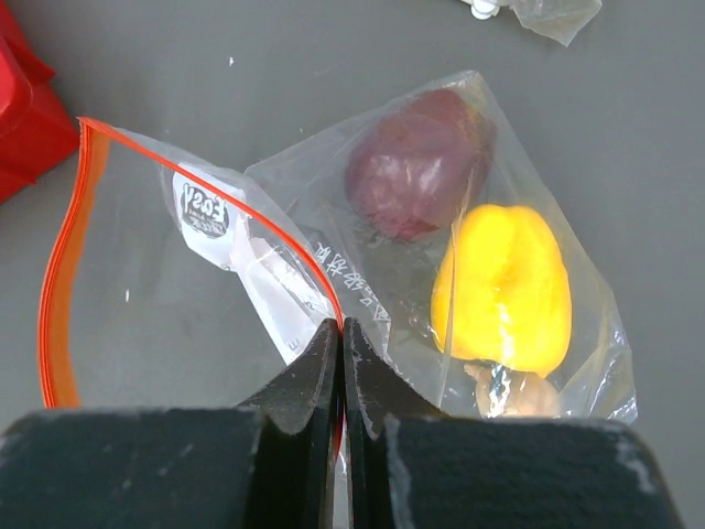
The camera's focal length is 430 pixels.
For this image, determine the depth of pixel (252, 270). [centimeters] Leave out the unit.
16.3
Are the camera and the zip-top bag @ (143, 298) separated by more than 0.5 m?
no
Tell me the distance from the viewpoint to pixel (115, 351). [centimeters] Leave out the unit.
29.9
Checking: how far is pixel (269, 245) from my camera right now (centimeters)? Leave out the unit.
16.5
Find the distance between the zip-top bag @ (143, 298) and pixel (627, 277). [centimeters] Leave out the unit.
31.9
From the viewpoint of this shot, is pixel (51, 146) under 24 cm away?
no
